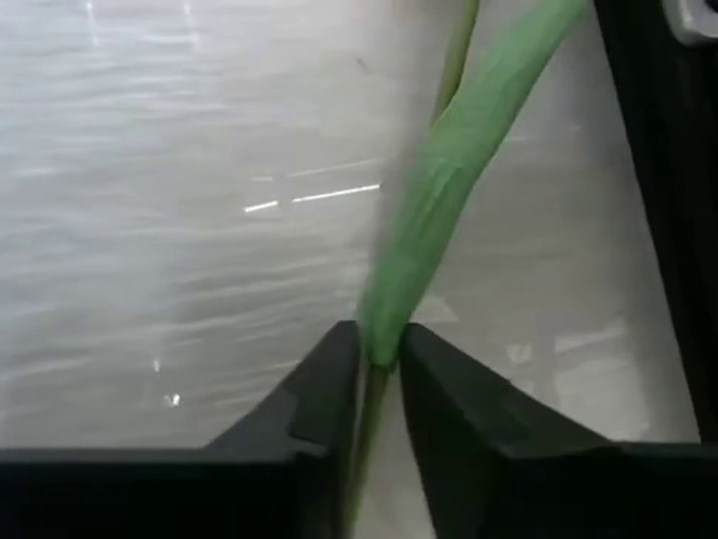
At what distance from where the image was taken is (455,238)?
0.371 feet

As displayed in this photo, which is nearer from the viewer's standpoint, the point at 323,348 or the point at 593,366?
the point at 323,348

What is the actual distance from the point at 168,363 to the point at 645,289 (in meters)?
0.121

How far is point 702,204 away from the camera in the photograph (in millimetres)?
112

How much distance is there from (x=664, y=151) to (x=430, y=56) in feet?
0.198

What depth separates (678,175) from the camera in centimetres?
11.5

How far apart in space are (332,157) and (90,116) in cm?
5.4

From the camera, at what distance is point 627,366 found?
131 mm

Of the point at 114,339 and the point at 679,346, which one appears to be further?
the point at 679,346

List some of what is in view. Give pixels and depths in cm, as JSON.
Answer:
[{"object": "long leaf", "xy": [380, 348], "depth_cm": 10.0}]

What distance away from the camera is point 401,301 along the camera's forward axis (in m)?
0.102

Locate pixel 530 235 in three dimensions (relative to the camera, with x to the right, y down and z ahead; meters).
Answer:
(0.041, -0.008, 0.118)

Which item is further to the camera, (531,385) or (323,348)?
(531,385)

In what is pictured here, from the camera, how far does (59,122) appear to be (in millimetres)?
102

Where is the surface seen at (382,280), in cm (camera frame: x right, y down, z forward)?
(0.5, 0.2, 10.7)

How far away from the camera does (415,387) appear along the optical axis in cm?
9.4

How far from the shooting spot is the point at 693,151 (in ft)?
0.364

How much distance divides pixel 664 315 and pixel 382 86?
0.096m
